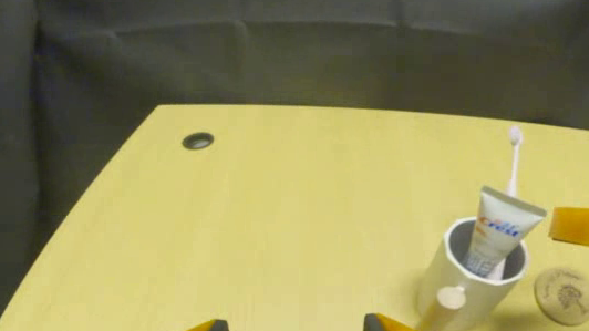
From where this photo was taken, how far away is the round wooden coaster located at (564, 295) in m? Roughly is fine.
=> Roughly 0.34 m.
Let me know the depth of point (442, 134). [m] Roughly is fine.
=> Roughly 0.68 m.
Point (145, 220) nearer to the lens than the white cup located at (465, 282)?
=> No.
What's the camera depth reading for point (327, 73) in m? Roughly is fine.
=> Roughly 0.69 m.
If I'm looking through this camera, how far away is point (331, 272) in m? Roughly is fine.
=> Roughly 0.41 m.
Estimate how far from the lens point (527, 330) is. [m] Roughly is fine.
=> Roughly 0.31 m.
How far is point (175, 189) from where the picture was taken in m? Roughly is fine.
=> Roughly 0.54 m.
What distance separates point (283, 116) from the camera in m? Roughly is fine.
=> Roughly 0.73 m.
